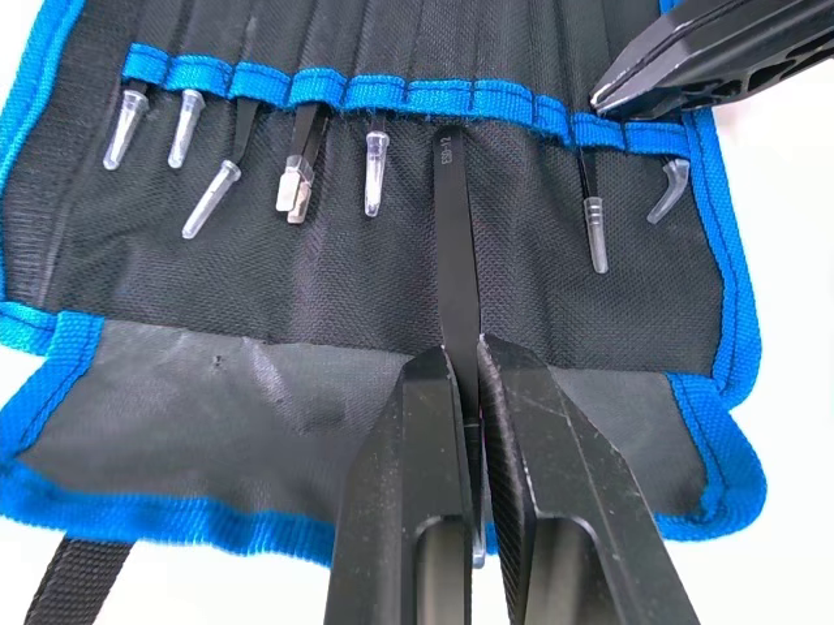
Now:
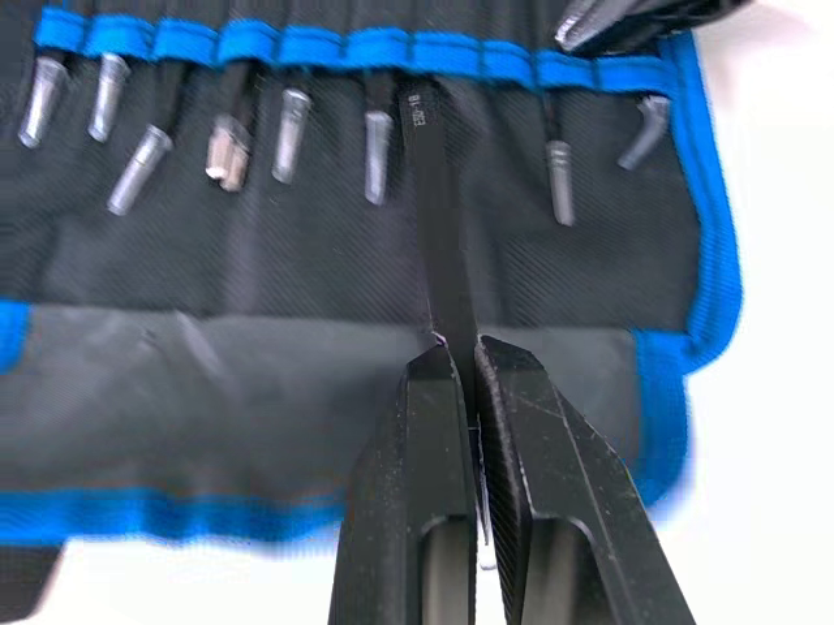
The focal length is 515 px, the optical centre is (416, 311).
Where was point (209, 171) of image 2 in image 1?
[276, 205]
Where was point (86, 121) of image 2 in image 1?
[163, 150]
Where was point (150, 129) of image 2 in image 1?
[223, 162]
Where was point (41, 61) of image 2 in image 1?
[125, 92]
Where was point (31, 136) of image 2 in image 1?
[111, 159]
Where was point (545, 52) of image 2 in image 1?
[580, 114]
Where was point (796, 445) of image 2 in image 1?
[803, 484]
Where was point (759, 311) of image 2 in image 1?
[770, 359]
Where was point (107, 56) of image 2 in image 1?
[187, 91]
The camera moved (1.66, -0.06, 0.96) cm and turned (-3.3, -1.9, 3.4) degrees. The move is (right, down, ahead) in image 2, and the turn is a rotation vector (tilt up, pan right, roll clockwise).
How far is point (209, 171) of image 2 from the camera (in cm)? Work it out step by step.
Same point in image 1: (276, 205)
Lens distortion: small
Corrected for the turn = (276, 205) rotated by (3.3, 1.9, -3.4) degrees = (286, 183)
Disparity in x = 286 - 209 = 77 px
Pixels from centre = 286 - 416 = -130 px
Depth = (focal length * move right - pixels from centre * move ahead) / disparity = (515 * 1.66 - (-130) * 0.96) / 77 = (854.9 - (-124.8)) / 77 = 979.7 / 77 = 12.7 cm
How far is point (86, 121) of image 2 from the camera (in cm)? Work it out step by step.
Same point in image 1: (163, 150)
Lens distortion: small
Corrected for the turn = (163, 150) rotated by (3.3, 1.9, -3.4) degrees = (169, 135)
Disparity in x = 169 - 86 = 83 px
Pixels from centre = 169 - 416 = -247 px
Depth = (focal length * move right - pixels from centre * move ahead) / disparity = (515 * 1.66 - (-247) * 0.96) / 83 = (854.9 - (-237.12)) / 83 = 1092.02 / 83 = 13.2 cm
